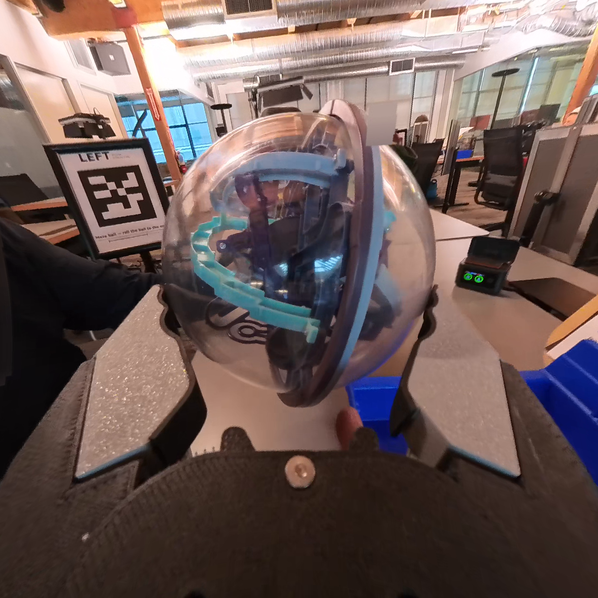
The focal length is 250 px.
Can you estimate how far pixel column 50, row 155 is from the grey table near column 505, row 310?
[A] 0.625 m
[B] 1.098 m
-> [B]
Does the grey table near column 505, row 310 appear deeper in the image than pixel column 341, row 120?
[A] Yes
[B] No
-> [A]
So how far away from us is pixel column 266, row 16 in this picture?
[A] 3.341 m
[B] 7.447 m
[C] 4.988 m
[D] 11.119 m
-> [A]
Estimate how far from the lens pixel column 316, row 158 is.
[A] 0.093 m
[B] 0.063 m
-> [A]
